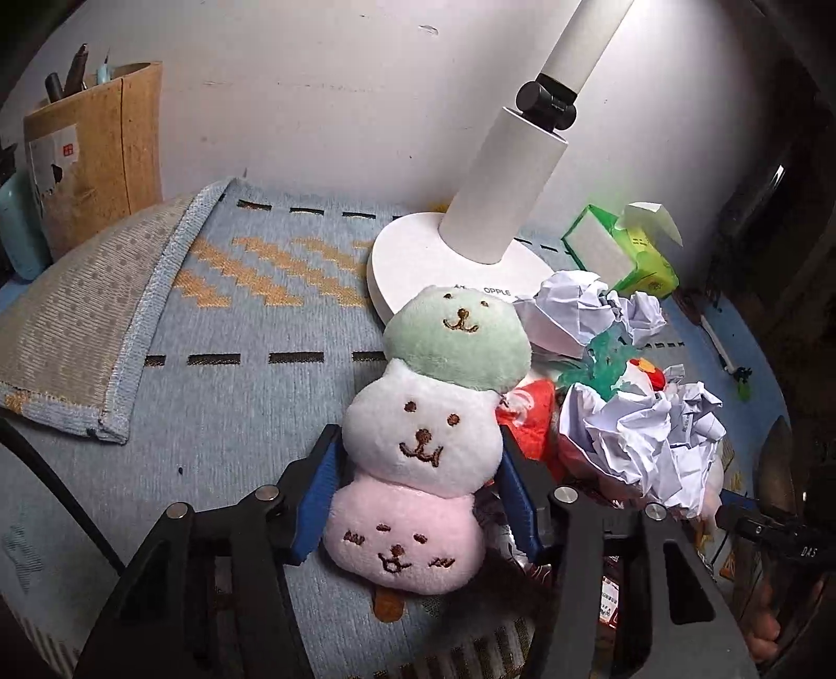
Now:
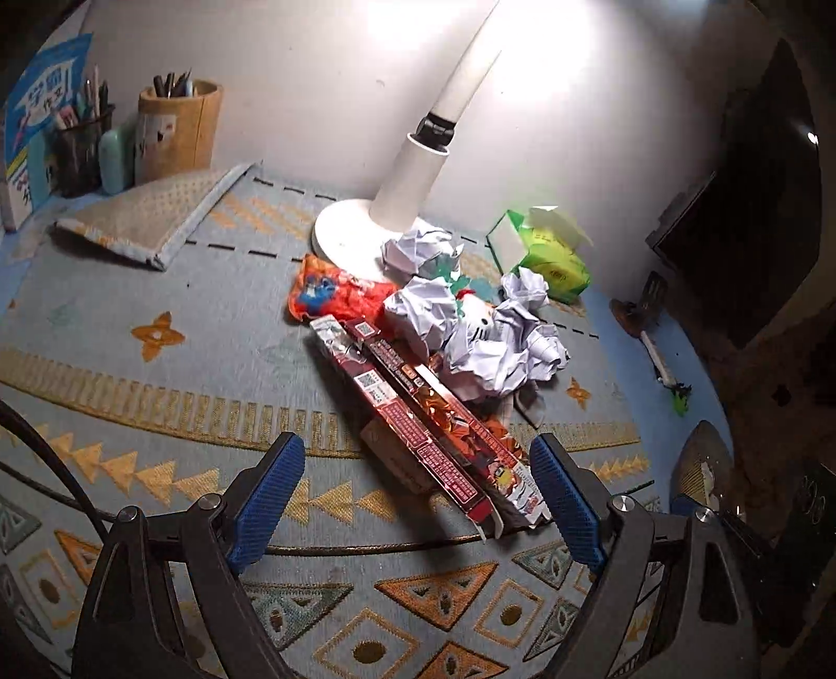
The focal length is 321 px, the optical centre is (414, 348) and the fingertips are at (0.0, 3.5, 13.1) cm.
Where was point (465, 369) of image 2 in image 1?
[672, 504]
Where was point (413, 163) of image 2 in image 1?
[524, 157]
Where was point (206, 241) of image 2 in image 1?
[182, 351]
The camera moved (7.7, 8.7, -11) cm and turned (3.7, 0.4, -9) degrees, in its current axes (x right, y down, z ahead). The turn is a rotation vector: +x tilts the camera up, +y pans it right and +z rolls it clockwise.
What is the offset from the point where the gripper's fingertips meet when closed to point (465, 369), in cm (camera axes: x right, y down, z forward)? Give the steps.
Same point in image 1: (672, 504)
Lens distortion: too large to triangulate
Estimated depth: about 20.9 cm
Right of the camera = (x - centre x) * depth / focal length = (465 - 414) * 20.9 / 321 = 3.3 cm
Down from the camera = (y - centre y) * depth / focal length = (369 - 348) * 20.9 / 321 = 1.4 cm
Offset = (right, down, depth) - fingertips = (3.3, 1.4, 20.9) - (0.0, 3.5, 13.1) = (3.3, -2.1, 7.8) cm
Between the fingers? no
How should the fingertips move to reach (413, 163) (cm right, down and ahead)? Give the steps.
Same point in image 1: (524, 157)
Lens distortion: too large to triangulate
Estimated depth: about 26.4 cm
Right of the camera: about -0.1 cm
Down from the camera: about -17.2 cm
Offset = (right, down, depth) - fingertips = (-0.1, -17.2, 26.4) - (0.0, 3.5, 13.1) = (-0.1, -20.7, 13.3) cm
Between the fingers? no
